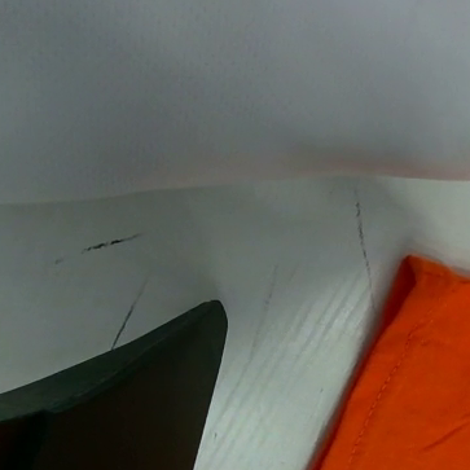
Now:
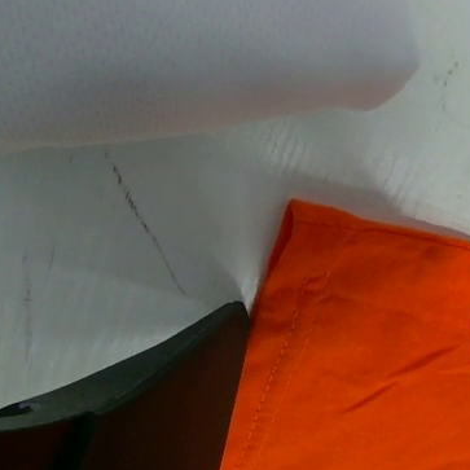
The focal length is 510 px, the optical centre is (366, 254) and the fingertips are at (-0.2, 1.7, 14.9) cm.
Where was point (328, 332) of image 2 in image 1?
[421, 373]
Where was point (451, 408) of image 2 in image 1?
out of view
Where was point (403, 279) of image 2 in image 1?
out of view
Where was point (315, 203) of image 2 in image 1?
[426, 260]
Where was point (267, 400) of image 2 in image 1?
[364, 434]
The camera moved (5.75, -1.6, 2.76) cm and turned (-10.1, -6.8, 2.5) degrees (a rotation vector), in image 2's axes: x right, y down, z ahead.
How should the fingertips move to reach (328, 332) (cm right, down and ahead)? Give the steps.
Match in image 1: (421, 373)
Lens distortion: small
Without the rotation = (421, 373) rotated by (10.1, 6.8, -2.5) degrees = (485, 279)
Parallax in x = 485 - 328 = 157 px
Pixels from centre = 485 - 366 = 119 px
Depth = (focal length * move right - pixels from centre * move ahead) / parallax = (510 * 5.75 - 119 * 2.76) / 157 = (2932.5 - 328.44) / 157 = 2604.06 / 157 = 16.6 cm
Right of the camera = (x - centre x) * depth / focal length = (328 - 366) * 16.6 / 510 = -1.2 cm
Down from the camera = (y - centre y) * depth / focal length = (332 - 254) * 16.6 / 510 = 2.5 cm
From the fingertips = (right, down, depth) - fingertips = (-1.2, 2.5, 16.6) - (-0.2, 1.7, 14.9) = (-1.0, 0.8, 1.7) cm
Is that point where the fingertips would close? maybe
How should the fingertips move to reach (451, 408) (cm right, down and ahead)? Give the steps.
Match in image 1: out of view, so can't triangulate
Depth by eye ~ 19.7 cm
Right of the camera = (x - centre x) * depth / focal length = (451 - 366) * 19.7 / 510 = 3.3 cm
Down from the camera = (y - centre y) * depth / focal length = (408 - 254) * 19.7 / 510 = 5.9 cm
From the fingertips = (right, down, depth) - fingertips = (3.3, 5.9, 19.7) - (-0.2, 1.7, 14.9) = (3.5, 4.2, 4.8) cm
Is that point where the fingertips would close? no
